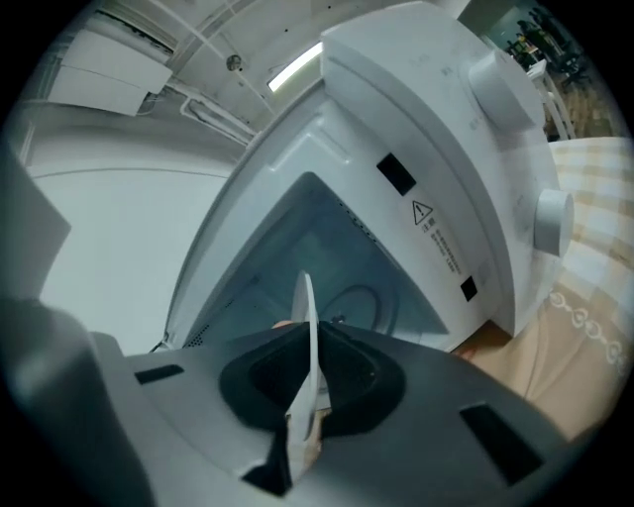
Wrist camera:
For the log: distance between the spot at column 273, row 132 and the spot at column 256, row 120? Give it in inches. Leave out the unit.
158.6
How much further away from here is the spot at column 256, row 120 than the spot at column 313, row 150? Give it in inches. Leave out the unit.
98.5
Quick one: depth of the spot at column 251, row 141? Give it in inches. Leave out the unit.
77.9
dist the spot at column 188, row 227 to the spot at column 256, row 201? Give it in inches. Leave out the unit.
36.9
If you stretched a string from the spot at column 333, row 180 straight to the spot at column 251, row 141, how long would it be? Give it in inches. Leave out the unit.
109.8
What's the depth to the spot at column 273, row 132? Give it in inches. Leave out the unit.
2.6
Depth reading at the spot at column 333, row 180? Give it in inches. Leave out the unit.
2.9
